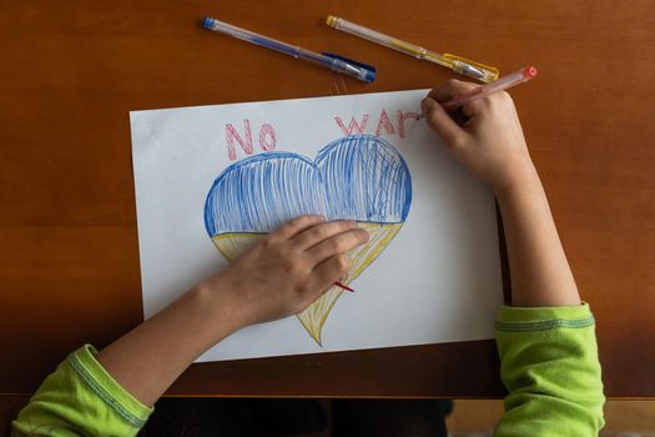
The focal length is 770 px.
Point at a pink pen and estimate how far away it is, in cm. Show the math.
Pixel: (492, 88)
Edges: (443, 108), (535, 70)
Apparent size = √((535 - 443)² + (108 - 70)²) = 100 px
Actual size ≈ 7.6 cm
Depth = focal length · actual size / apparent size = 770 · 7.6 / 100 = 58.5 cm
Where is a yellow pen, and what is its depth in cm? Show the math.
Pixel: (418, 50)
Edges: (326, 20), (497, 78)
Apparent size = √((497 - 326)² + (78 - 20)²) = 181 px
Actual size ≈ 14.8 cm
Depth = focal length · actual size / apparent size = 770 · 14.8 / 181 = 63.0 cm
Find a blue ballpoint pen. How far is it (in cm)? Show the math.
Pixel: (296, 50)
Edges: (202, 21), (374, 75)
Apparent size = √((374 - 202)² + (75 - 21)²) = 180 px
Actual size ≈ 14.8 cm
Depth = focal length · actual size / apparent size = 770 · 14.8 / 180 = 63.3 cm
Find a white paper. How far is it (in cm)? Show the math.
Pixel: (389, 287)
Edges: (135, 170), (499, 272)
Apparent size = √((499 - 135)² + (272 - 170)²) = 378 px
Actual size ≈ 31.0 cm
Depth = focal length · actual size / apparent size = 770 · 31.0 / 378 = 63.1 cm
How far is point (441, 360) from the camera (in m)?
0.627
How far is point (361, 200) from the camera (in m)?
0.639
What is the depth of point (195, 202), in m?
0.636
